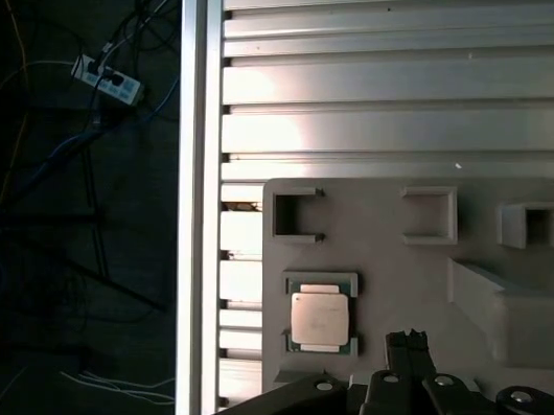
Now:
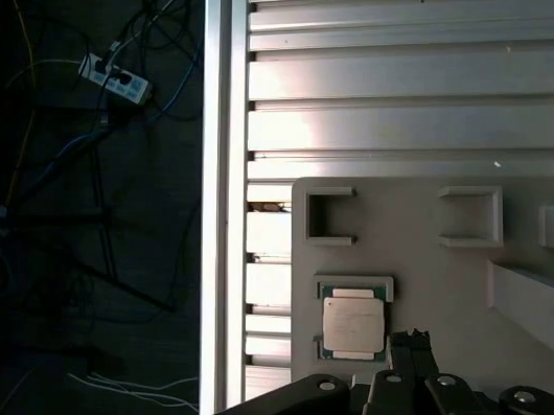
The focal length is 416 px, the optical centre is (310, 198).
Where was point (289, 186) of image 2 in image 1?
[260, 187]
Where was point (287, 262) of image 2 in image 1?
[259, 260]
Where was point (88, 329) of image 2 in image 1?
[80, 328]
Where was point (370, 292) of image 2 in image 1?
[336, 287]
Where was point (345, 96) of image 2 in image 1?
[315, 100]
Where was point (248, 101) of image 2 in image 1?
[222, 105]
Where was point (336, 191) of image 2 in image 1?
[301, 192]
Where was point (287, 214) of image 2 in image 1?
[260, 213]
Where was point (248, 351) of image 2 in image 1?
[222, 345]
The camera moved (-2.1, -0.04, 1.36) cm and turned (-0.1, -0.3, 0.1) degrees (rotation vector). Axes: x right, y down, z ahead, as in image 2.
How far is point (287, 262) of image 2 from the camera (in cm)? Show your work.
Match in image 1: (259, 260)
Lens distortion: small
Corrected for the turn = (259, 260) rotated by (0.1, 0.3, -0.1) degrees = (261, 259)
Parallax in x = 261 - 287 = -26 px
Pixels from centre = 261 - 310 = -49 px
Depth = (focal length × move right - pixels from centre × move ahead) / parallax = (416 × (-2.1) - (-49) × 1.36) / (-26) = (-873.6 - (-66.64)) / (-26) = -806.96 / (-26) = 31.0 cm
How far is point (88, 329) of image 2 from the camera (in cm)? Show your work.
Match in image 1: (80, 328)
Lens distortion: small
Corrected for the turn = (80, 328) rotated by (0.1, 0.3, -0.1) degrees = (83, 327)
Parallax in x = 83 - 88 = -5 px, too small to triangulate
Estimated depth ≈ 122.9 cm
